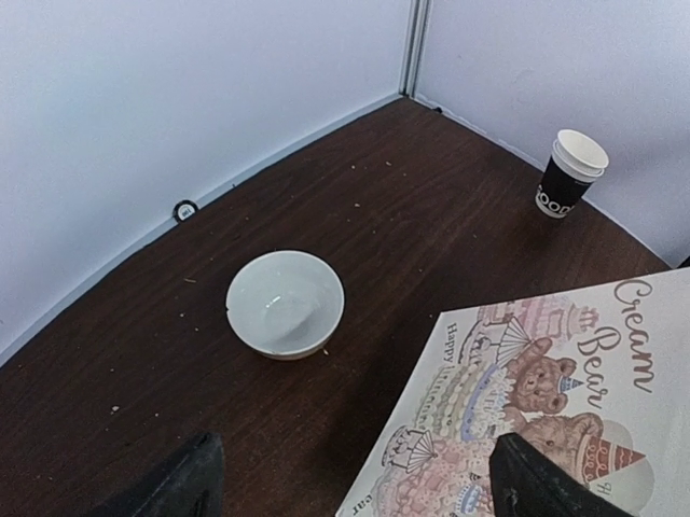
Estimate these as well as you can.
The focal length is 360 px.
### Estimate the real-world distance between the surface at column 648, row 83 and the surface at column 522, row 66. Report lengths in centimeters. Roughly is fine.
24 cm.

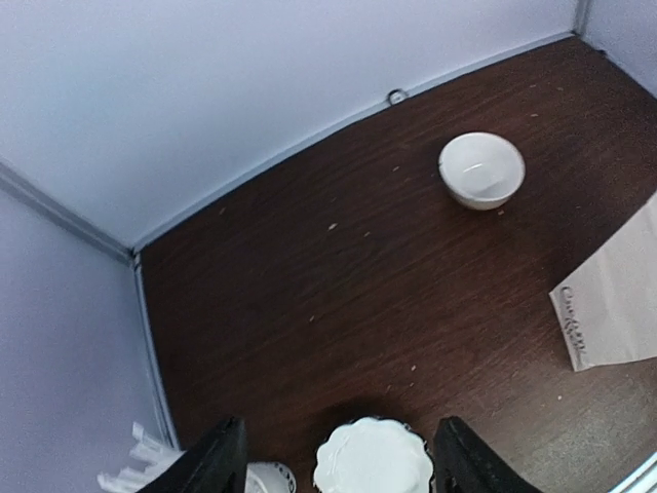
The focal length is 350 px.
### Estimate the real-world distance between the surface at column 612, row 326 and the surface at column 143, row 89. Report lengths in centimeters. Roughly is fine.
65 cm.

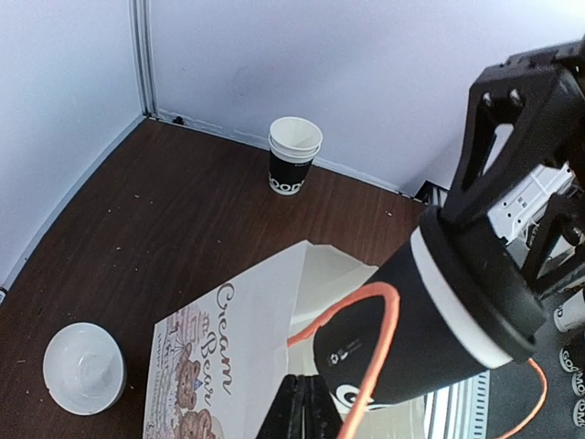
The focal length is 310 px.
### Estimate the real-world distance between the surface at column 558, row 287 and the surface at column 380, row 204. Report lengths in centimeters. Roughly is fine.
50 cm.

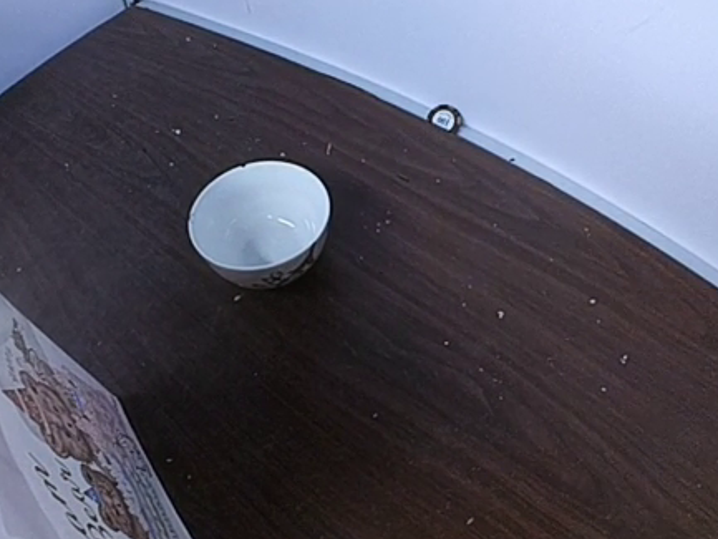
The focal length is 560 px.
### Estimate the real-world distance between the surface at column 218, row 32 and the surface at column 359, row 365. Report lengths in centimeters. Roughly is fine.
55 cm.

